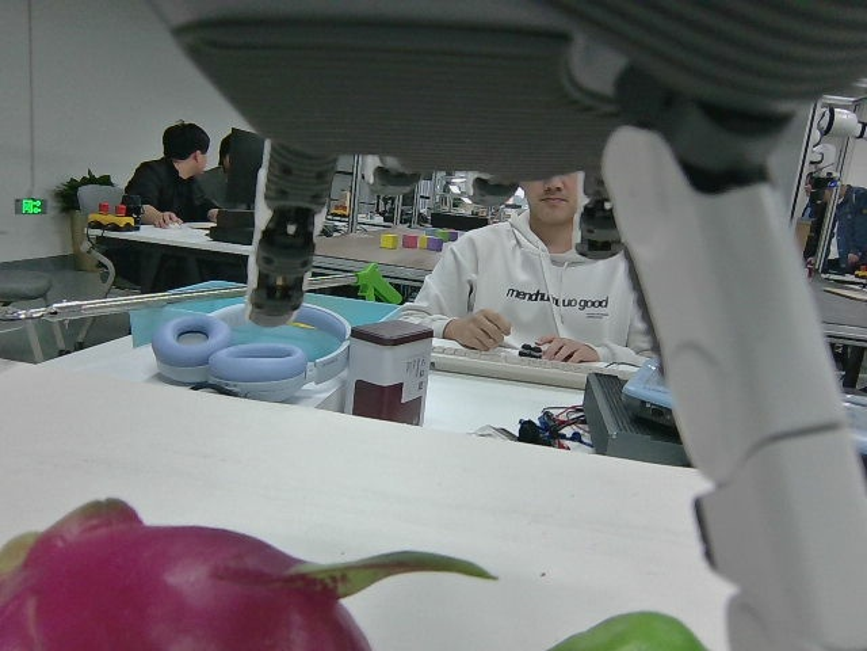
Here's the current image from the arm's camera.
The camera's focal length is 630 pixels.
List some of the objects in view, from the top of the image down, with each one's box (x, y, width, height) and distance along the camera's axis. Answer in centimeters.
- light blue plastic bin: [130, 281, 268, 66], 79.7 cm
- blue headphones: [152, 304, 199, 97], 62.5 cm
- white keyboard: [431, 346, 206, 43], 100.9 cm

